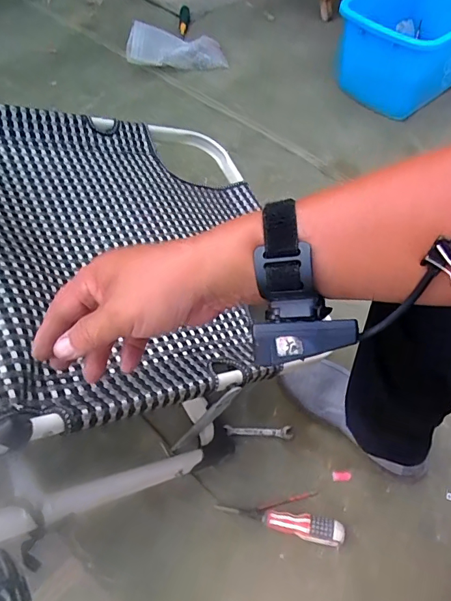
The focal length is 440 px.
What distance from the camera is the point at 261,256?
275 millimetres

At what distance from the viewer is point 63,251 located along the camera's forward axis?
58.4 cm

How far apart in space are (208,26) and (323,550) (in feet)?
4.733

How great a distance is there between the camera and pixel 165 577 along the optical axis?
0.623m

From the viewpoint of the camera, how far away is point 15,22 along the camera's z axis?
4.744 ft

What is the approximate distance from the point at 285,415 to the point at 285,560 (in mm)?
206

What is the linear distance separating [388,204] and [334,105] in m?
0.986

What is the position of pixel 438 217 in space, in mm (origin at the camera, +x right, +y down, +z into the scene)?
(118, -46, 244)

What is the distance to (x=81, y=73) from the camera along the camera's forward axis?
124.7cm

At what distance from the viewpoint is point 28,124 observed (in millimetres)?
654

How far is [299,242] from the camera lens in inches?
10.52

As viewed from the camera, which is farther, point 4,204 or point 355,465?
point 355,465

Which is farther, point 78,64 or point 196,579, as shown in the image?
point 78,64

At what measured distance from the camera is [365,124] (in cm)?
110.0

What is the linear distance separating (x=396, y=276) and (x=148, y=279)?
153 mm

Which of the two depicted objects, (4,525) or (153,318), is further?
(4,525)

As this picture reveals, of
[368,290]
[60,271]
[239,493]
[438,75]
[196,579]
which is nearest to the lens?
[368,290]

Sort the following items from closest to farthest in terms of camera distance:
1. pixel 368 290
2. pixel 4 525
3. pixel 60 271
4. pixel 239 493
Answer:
pixel 368 290 → pixel 4 525 → pixel 60 271 → pixel 239 493

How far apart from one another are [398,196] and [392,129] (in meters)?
0.994

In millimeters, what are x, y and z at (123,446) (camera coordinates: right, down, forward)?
(-170, 244, 736)

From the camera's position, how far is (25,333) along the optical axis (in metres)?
0.451

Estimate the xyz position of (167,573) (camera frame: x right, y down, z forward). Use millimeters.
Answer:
(-83, 390, 627)

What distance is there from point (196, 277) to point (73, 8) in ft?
5.105
